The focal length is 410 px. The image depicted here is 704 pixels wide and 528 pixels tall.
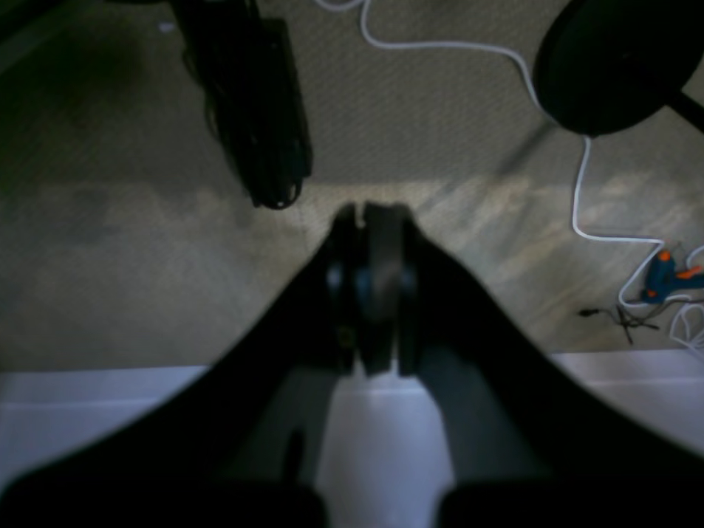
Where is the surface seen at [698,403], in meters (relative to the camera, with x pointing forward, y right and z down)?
(1.107, 1.031, 0.416)

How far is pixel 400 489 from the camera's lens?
1065 millimetres

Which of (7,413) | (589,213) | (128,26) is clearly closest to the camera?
(128,26)

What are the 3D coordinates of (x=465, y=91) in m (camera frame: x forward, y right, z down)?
(0.600, 0.173, -0.261)

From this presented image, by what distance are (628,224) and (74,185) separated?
1.042 meters

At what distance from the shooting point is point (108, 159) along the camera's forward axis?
686mm

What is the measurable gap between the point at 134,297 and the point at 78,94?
1.486ft

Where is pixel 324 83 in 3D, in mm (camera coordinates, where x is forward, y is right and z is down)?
(594, -38, -262)

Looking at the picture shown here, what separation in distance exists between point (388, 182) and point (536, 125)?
0.262 m

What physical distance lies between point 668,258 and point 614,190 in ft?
0.941

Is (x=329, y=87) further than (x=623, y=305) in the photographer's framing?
No

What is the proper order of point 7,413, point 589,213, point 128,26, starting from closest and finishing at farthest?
point 128,26 → point 589,213 → point 7,413

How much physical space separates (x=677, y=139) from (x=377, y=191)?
533 mm

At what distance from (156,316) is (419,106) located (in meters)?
0.751

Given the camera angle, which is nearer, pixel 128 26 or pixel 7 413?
pixel 128 26

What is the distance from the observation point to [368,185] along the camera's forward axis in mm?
724

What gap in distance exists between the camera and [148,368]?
1.148m

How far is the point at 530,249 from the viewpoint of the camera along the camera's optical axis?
84.2 centimetres

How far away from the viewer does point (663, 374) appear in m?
1.154

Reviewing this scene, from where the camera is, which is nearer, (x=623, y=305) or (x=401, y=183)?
(x=401, y=183)

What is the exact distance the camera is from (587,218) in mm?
781

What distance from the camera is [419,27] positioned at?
21.09 inches

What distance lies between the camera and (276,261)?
85.4cm
